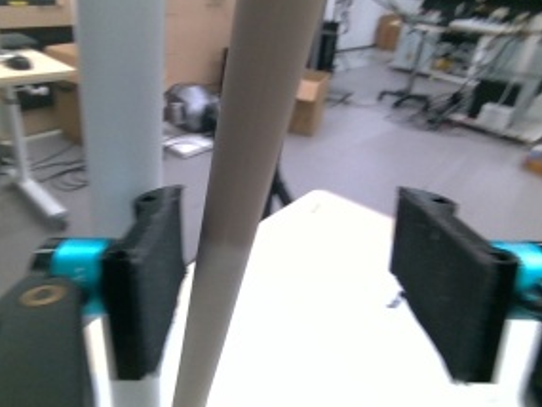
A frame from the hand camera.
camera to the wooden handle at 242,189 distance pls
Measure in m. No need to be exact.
0.08 m

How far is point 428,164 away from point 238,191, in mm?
2773 mm

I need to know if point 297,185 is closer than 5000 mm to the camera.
yes

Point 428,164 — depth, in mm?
2656 mm

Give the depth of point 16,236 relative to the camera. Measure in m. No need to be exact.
1.55 m

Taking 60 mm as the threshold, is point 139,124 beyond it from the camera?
yes

